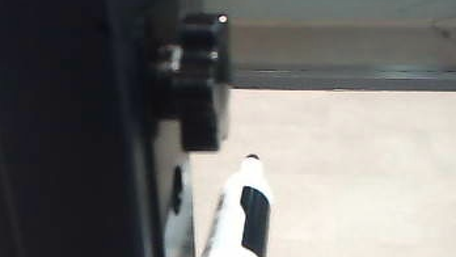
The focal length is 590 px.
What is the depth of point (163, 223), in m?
0.104
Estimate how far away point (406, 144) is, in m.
1.839
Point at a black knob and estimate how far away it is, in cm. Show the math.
Pixel: (194, 66)
Edges: (193, 13), (193, 150)
Span in the image = 150 - 13 = 137 px
Real span ~ 2.3 cm
Distance from the camera = focal length * real span / span in the image = 590 * 2.3 / 137 = 9.9 cm
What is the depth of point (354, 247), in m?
1.415
